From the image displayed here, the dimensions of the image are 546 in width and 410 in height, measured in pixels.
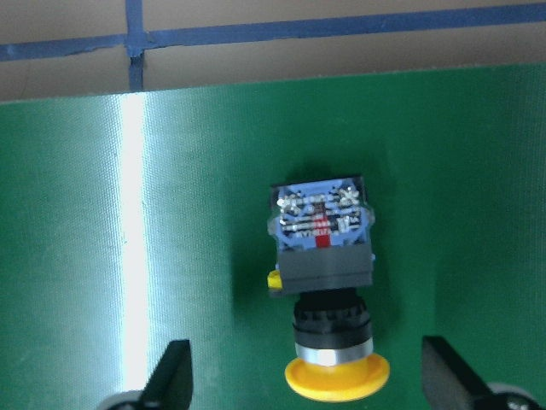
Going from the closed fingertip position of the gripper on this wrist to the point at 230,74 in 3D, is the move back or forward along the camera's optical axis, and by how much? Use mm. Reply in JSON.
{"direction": "forward", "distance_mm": 70}

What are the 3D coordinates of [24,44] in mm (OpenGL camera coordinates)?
(-150, 96, -237)

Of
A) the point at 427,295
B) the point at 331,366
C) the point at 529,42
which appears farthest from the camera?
the point at 529,42

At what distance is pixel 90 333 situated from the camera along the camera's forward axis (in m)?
0.18

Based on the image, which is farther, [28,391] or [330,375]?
[28,391]

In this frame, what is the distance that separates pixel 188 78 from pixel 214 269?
121 millimetres

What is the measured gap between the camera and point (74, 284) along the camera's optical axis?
0.18 meters

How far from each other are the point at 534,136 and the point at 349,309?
0.10 meters

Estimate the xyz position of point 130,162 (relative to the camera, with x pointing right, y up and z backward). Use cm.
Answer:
(-6.2, 1.8, -17.0)

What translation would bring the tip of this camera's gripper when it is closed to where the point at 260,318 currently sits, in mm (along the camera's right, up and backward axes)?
(-18, 9, -11)

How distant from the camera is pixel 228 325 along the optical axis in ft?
0.57

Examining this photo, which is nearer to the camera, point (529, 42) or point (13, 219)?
point (13, 219)

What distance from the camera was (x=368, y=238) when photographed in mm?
146

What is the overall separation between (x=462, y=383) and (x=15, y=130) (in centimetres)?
19.4

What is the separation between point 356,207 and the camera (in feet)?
0.48

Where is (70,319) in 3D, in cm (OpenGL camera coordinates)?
(-9.2, -5.1, -17.7)

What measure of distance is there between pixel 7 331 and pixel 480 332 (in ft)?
0.68

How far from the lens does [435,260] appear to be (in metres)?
0.17

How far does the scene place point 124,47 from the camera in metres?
0.23

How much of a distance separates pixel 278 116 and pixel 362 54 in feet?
0.30

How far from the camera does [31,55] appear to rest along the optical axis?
0.777 feet

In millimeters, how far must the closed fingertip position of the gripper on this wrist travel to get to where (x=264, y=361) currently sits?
22

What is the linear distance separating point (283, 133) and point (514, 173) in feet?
0.31

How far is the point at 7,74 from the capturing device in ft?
0.78

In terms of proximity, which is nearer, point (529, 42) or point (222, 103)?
point (222, 103)

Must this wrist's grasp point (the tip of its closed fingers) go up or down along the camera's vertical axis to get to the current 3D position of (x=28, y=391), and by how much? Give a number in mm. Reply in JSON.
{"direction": "down", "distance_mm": 28}

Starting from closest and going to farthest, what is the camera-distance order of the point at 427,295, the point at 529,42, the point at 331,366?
1. the point at 331,366
2. the point at 427,295
3. the point at 529,42
